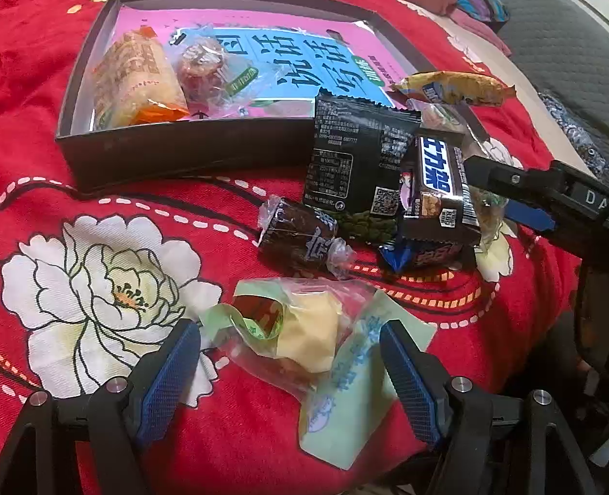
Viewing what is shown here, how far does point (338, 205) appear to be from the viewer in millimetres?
138

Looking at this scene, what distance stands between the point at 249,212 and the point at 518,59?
1.70m

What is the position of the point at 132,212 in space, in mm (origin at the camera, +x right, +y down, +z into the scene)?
(-74, -15, 113)

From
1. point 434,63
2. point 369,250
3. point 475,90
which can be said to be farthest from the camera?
point 434,63

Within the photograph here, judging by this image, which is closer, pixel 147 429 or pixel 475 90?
pixel 147 429

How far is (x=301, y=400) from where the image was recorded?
0.11m

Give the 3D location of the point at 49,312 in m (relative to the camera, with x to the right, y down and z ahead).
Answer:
(-0.093, 0.024, 0.079)

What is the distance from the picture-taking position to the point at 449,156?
15.3 cm

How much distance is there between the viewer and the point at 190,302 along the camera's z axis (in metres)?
0.11

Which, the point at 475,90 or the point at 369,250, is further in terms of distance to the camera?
the point at 475,90

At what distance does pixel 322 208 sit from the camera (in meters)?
0.14

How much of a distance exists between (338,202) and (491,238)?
5.27 inches

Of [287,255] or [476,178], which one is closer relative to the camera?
[287,255]

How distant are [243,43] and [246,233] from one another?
0.18 metres

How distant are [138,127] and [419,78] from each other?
0.22 m

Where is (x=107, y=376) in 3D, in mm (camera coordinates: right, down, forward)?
(-69, 47, 83)

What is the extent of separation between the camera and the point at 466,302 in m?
0.16

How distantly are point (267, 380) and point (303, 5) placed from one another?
1.171ft

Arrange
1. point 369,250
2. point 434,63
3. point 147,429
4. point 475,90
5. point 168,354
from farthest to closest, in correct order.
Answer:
point 434,63
point 475,90
point 369,250
point 168,354
point 147,429

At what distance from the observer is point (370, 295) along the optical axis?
0.13 metres

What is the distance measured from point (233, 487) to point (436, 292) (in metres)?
0.14

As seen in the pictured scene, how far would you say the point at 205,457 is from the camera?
8.8 centimetres

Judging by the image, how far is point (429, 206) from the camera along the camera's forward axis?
135 mm
